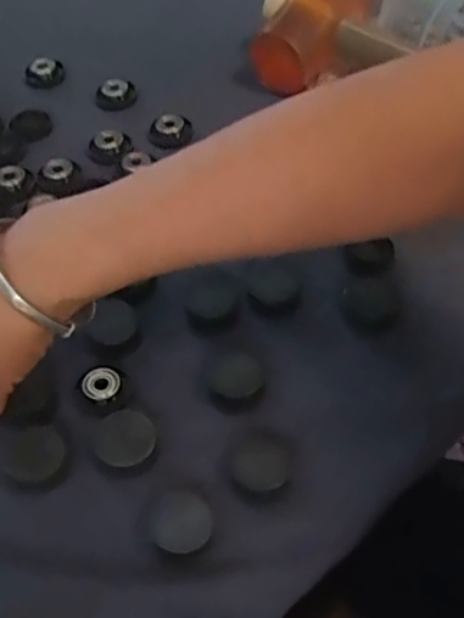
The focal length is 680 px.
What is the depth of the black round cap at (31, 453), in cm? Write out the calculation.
Edges: (4, 457), (67, 457)
Physical size ~ 3.3 cm
Size in pixels = 67 - 4 = 63 px
Depth = focal length * physical size / size in pixels = 680 * 3.3 / 63 = 35.6 cm
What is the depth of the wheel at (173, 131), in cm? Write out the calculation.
Edges: (149, 131), (192, 131)
Physical size ~ 3.3 cm
Size in pixels = 192 - 149 = 43 px
Depth = focal length * physical size / size in pixels = 680 * 3.3 / 43 = 52.2 cm
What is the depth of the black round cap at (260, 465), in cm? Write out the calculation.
Edges: (229, 464), (293, 464)
Physical size ~ 3.4 cm
Size in pixels = 293 - 229 = 64 px
Depth = focal length * physical size / size in pixels = 680 * 3.4 / 64 = 36.1 cm
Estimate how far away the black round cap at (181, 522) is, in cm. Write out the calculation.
Edges: (181, 489), (181, 555)
Physical size ~ 3.4 cm
Size in pixels = 555 - 489 = 66 px
Depth = focal length * physical size / size in pixels = 680 * 3.4 / 66 = 35.0 cm
